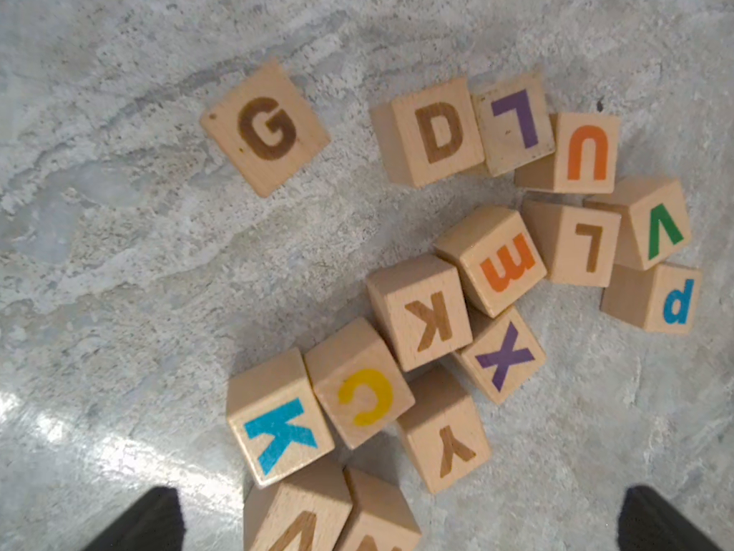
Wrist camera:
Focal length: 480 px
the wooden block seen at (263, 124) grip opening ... 3.0 cm
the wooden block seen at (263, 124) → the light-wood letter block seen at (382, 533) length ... 14.9 cm
